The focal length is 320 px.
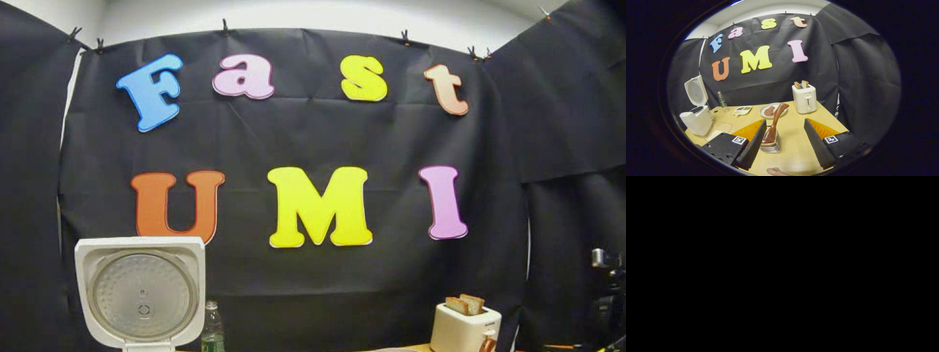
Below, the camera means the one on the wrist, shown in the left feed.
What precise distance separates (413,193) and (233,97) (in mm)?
746

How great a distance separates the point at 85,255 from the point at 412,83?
1.268 meters

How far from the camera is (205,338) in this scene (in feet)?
2.024

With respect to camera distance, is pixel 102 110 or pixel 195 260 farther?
pixel 102 110

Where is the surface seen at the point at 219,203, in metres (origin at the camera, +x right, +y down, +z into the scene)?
(-0.304, 0.098, 0.969)

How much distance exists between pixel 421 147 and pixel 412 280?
53.6 cm

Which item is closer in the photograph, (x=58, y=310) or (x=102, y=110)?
(x=58, y=310)

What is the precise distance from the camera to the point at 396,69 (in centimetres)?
122.6

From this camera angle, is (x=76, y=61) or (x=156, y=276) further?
(x=76, y=61)

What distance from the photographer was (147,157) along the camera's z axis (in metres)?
0.968

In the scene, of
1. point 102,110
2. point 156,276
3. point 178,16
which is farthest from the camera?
point 178,16

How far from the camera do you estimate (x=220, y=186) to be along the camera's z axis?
38.93 inches

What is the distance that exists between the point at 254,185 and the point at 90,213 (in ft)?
1.894

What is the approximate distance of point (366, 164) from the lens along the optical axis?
1089mm

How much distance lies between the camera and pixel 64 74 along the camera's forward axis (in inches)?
34.03

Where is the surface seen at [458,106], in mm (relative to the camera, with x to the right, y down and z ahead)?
(610, -351, 1164)

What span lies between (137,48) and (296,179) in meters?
0.953

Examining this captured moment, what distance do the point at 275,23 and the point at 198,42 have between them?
356 mm

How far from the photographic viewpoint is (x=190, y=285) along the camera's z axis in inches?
19.18

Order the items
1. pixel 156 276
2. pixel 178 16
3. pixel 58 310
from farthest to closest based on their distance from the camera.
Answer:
pixel 178 16 > pixel 58 310 > pixel 156 276

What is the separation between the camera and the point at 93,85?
0.997 metres

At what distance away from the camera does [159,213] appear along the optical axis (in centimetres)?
91.6

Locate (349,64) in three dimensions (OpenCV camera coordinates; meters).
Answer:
(0.165, -0.520, 1.197)
